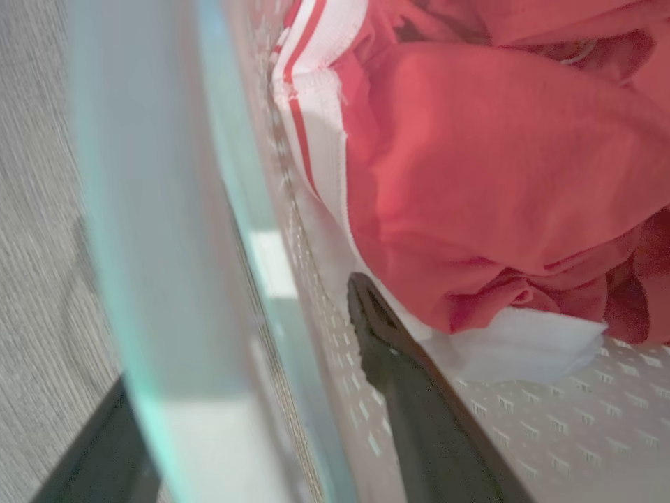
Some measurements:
Question: What's the range from the camera to point <21, 17> in millimeters?
Answer: Approximately 142 mm.

Question: Which is more close to camera, point <500, 42> or point <391, 355>?
Answer: Point <391, 355>.

Question: For point <84, 249> and point <481, 208>, which is farther from the camera?
Answer: Point <84, 249>.

Question: Quick check: how far is point <481, 208> from point <500, 42> in millimeters?
Answer: Approximately 58 mm.

